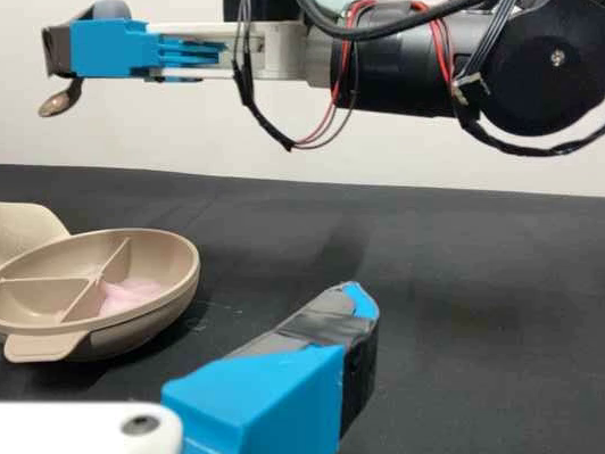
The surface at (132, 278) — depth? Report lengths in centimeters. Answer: roughly 48.2 cm
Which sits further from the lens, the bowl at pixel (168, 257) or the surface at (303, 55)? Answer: the bowl at pixel (168, 257)
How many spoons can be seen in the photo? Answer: There is one spoon.
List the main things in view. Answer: In view are a black robot arm with a blue and white gripper, a spoon, a beige divided bowl, some wires, a black-covered table and part of another blue gripper.
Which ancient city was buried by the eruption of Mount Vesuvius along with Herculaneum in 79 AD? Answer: Pompeii
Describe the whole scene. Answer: A robot arm reaches in from the right above a table with a black covering, with a spoon at the end of its gripper. On the left is a beige divided bowl with something pale pink in one section. A blue gripper finger wrapped in grey and black material is in the foreground, and the wall behind is plain and pale.
